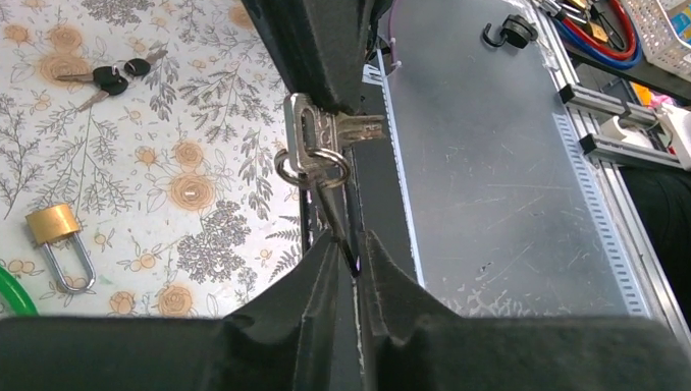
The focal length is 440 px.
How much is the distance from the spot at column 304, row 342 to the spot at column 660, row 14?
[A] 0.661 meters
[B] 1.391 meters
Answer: [B] 1.391 meters
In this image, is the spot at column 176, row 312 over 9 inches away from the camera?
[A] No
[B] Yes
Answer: [B] Yes
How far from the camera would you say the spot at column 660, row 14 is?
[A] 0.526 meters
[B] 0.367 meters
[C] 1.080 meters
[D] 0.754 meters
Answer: [C] 1.080 meters
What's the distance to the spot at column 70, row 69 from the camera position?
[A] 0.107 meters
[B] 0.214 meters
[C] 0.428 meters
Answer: [C] 0.428 meters
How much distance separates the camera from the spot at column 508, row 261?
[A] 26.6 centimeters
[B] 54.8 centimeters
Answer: [B] 54.8 centimeters
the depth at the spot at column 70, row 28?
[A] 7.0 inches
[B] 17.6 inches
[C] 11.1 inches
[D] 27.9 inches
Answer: [B] 17.6 inches
